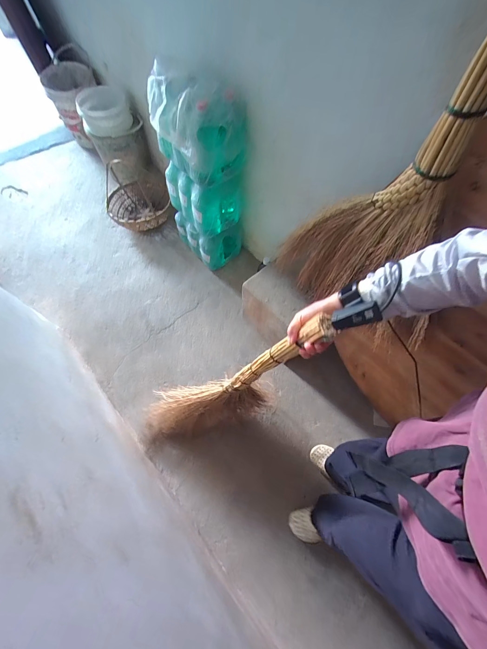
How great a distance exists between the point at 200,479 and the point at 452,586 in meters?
0.915

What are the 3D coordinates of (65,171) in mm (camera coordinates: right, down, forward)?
(-1154, -994, 1739)

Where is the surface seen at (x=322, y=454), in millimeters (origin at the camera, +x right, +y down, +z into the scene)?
(314, 520, 1068)

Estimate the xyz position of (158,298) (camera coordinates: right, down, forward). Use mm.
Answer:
(-443, -137, 1398)

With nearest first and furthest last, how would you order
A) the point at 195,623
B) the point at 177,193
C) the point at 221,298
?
the point at 195,623 < the point at 177,193 < the point at 221,298

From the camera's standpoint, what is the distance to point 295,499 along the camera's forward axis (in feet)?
3.482

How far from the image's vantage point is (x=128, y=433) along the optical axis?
1080mm

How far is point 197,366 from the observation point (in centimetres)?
125.7

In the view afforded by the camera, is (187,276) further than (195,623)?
Yes

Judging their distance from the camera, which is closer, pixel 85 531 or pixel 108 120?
pixel 85 531

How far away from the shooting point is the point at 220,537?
3.225 ft

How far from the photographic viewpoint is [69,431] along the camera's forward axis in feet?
2.232

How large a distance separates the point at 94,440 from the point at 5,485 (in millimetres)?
377

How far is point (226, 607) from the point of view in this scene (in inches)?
28.94

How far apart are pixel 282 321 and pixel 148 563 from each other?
2.608 ft

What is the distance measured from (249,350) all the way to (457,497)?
1042 mm

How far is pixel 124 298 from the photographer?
54.92 inches

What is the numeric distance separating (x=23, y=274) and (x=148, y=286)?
66.6 cm

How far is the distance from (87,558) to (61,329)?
3.553ft

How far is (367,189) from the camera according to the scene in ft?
3.283

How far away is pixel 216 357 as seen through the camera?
1.281 metres

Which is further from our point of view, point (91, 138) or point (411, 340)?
point (91, 138)

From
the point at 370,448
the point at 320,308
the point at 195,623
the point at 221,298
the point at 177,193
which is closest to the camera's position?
the point at 320,308
